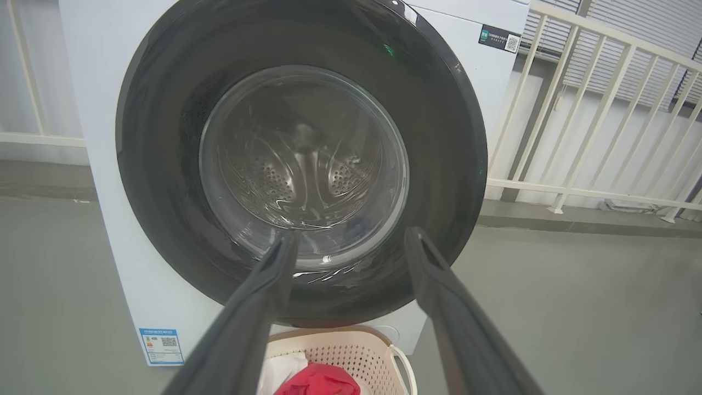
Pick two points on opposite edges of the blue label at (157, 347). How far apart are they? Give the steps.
Actual span ≈ 7.5 cm
Edge pixels: (144, 347), (180, 347)
Span in the image = 180 − 144 = 36 px
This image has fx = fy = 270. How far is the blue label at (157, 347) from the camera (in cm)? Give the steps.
Distance from the camera = focal length × actual span ÷ span in the image = 270 × 7.5 ÷ 36 = 56.2 cm
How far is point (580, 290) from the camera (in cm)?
110.8
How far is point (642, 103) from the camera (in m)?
1.504
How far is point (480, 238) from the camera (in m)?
1.439
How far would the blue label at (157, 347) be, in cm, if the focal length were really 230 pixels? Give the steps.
Distance from the camera = focal length × actual span ÷ span in the image = 230 × 7.5 ÷ 36 = 47.9 cm
